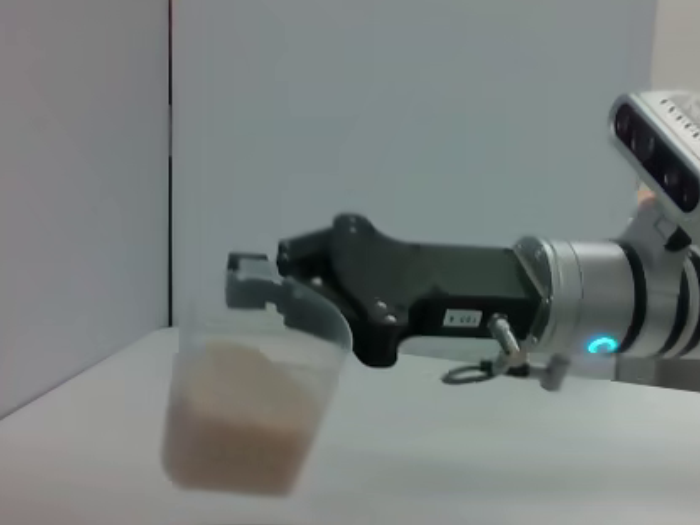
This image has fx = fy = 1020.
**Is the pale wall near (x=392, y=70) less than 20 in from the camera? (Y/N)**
N

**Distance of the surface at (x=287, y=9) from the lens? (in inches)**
Roughly 34.4 in

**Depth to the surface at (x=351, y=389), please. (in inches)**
Roughly 31.6 in

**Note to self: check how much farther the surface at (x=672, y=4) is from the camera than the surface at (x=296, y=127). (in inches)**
Roughly 62.5 in

